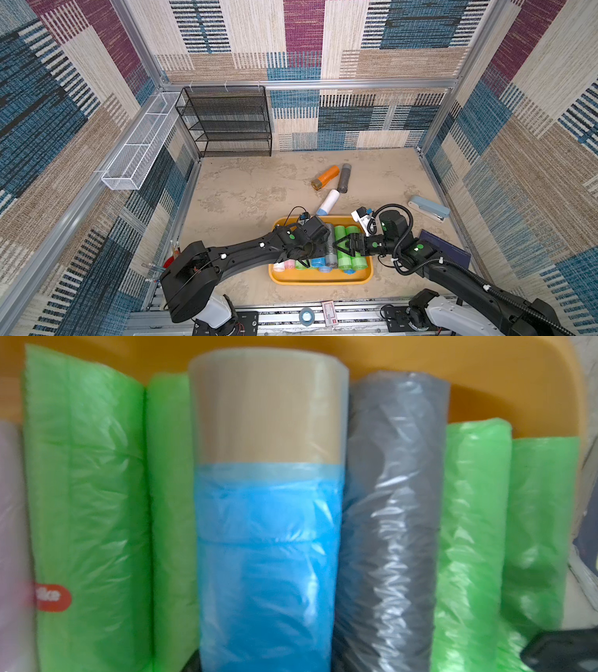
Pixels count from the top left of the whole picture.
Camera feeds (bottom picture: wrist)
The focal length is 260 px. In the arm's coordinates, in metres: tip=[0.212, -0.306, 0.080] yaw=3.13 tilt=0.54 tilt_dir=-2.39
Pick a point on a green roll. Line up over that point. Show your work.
Green roll: at (87, 510)
Where the gripper would land: (267, 658)
Gap right in the image ~ -0.056 m
Gap up in the image ~ 0.051 m
Image right, in the arm's axes = (cos(yaw), sin(yaw)) = (cos(3.13), sin(3.13)) = (-1.000, 0.012)
Image up, in the arm's axes = (-sin(yaw), cos(yaw)) = (-0.012, -1.000)
Move = gap right * image right + gap up * image up = -0.056 * (-1.000, 0.012) + 0.051 * (-0.012, -1.000) = (0.055, -0.052) m
Target = tip + move = (0.212, -0.306) + (0.055, -0.052) = (0.267, -0.358) m
Distance to move = sqrt(0.055**2 + (-0.052)**2) = 0.076 m
Lined up before moving (within 0.02 m)? 0.076 >= 0.02, so no
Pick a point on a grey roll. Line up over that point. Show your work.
Grey roll: at (392, 527)
Where the gripper would land: (267, 658)
Gap right in the image ~ 0.035 m
Gap up in the image ~ 0.046 m
Image right, in the arm's axes = (cos(yaw), sin(yaw)) = (cos(3.13), sin(3.13)) = (-1.000, 0.012)
Image up, in the arm's axes = (-sin(yaw), cos(yaw)) = (-0.012, -1.000)
Move = gap right * image right + gap up * image up = 0.035 * (-1.000, 0.012) + 0.046 * (-0.012, -1.000) = (-0.036, -0.046) m
Target = tip + move = (0.212, -0.306) + (-0.036, -0.046) = (0.176, -0.352) m
Distance to move = sqrt((-0.036)**2 + (-0.046)**2) = 0.058 m
Lined up before moving (within 0.02 m)? 0.058 >= 0.02, so no
